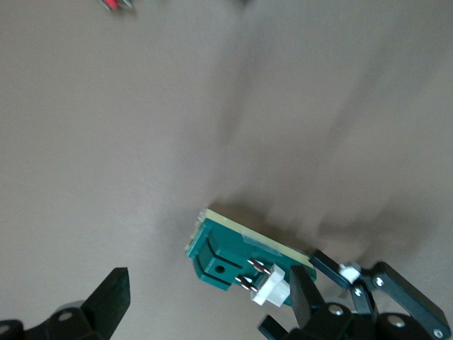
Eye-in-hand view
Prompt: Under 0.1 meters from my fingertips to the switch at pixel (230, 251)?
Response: yes

